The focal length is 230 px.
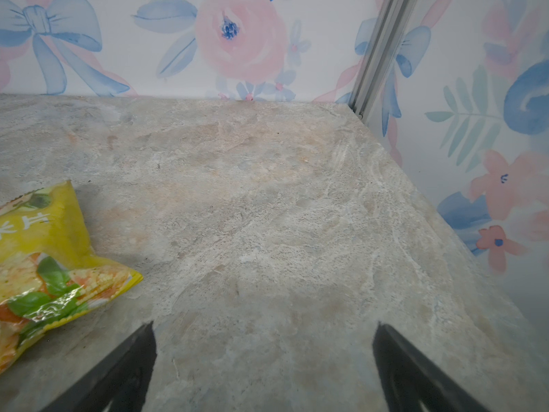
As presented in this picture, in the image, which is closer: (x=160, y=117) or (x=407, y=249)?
(x=407, y=249)

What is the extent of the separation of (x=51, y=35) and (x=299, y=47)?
1.186ft

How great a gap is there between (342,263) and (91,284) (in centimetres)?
18.4

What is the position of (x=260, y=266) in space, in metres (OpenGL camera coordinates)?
(-0.013, -0.048, -0.195)

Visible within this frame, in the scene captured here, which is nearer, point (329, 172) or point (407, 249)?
point (407, 249)

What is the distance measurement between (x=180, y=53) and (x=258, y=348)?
1.309 feet

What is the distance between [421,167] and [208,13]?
0.384 metres

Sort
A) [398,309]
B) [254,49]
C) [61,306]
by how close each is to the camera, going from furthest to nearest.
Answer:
[254,49] > [398,309] > [61,306]

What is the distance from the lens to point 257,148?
11.98 inches

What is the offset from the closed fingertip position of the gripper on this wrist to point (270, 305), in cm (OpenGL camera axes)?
(0.1, -2.0, -8.1)

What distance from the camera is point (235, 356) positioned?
150mm

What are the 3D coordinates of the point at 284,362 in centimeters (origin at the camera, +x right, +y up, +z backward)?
(0.6, -9.7, -15.2)

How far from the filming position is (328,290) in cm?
18.9

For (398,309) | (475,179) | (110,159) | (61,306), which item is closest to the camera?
(61,306)

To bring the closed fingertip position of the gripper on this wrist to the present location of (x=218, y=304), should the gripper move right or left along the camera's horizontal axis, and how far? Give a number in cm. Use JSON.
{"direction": "left", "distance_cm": 3.8}

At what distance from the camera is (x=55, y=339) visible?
5.51 inches

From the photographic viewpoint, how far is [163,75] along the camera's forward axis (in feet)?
1.217

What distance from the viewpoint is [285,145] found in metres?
0.318

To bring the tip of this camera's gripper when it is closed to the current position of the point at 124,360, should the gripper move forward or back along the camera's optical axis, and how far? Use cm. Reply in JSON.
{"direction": "back", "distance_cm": 2.6}

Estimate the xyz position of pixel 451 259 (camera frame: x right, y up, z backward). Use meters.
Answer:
(0.171, -0.048, -0.230)

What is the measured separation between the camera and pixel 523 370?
0.569 feet

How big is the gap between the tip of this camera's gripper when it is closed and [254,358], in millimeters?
73

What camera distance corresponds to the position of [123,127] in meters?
0.293

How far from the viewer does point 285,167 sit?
0.287 metres

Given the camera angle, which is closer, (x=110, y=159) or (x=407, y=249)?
(x=407, y=249)

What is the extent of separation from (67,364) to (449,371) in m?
0.248

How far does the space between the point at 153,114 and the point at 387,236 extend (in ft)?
1.094
